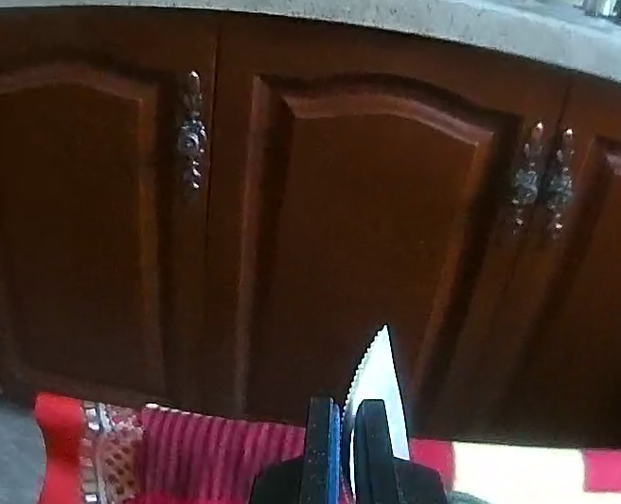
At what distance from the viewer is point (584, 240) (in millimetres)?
698

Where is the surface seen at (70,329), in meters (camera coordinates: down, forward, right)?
(0.117, 0.854, -0.376)

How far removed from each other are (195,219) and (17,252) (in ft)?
0.964

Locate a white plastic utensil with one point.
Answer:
(389, 380)

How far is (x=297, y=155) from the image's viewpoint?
0.679 m

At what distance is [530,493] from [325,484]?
304mm

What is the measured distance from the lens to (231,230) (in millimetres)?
736

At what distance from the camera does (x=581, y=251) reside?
70.5cm

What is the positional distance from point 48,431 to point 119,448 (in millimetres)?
53

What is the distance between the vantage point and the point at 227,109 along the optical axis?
2.146 feet

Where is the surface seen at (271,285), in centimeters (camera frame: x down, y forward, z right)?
(4.4, 77.8, -5.3)

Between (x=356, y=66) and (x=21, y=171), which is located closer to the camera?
(x=356, y=66)

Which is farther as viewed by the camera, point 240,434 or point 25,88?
point 25,88

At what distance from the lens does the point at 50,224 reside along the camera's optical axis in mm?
757

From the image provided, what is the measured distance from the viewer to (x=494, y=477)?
0.341 metres

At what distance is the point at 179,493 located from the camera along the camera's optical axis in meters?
0.342

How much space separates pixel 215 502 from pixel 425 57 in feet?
1.603

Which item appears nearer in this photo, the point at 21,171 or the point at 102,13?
the point at 102,13
